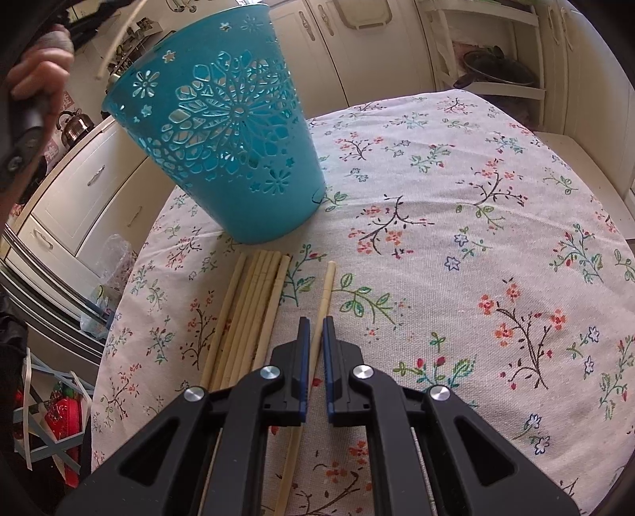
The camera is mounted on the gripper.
estimated depth of the floral tablecloth @ (457, 246) (cm) = 12.8
the basket @ (222, 135) camera distance (cm) = 11.1
pixel (169, 154) z distance from camera (cm) = 11.1
nearer of pixel (288, 428) and pixel (191, 289) = pixel (288, 428)
lens-to-pixel (483, 247) distance (cm) = 12.0
depth reading for pixel (208, 174) (cm) = 12.7
